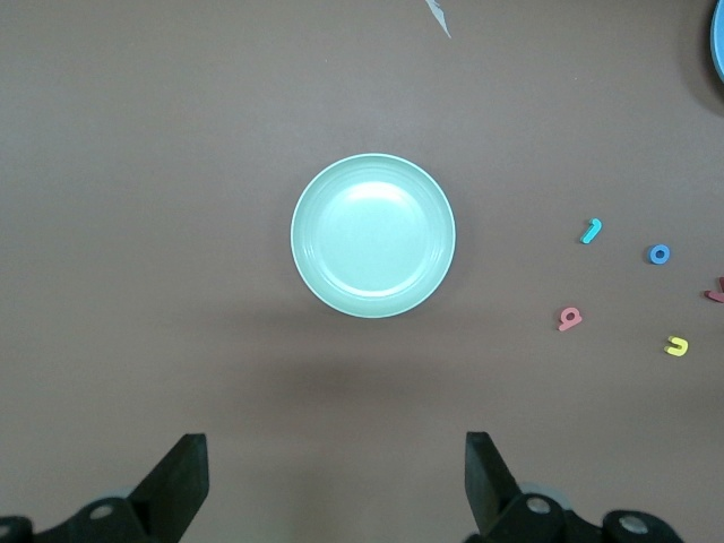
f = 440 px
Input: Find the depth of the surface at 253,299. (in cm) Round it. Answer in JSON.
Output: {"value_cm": 56}
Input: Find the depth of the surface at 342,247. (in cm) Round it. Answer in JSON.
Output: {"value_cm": 55}
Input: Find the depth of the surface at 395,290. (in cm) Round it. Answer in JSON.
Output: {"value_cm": 55}
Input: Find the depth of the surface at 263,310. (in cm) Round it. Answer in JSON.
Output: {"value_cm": 56}
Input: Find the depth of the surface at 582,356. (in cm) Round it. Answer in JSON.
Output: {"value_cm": 58}
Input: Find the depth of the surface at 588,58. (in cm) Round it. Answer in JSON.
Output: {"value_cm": 52}
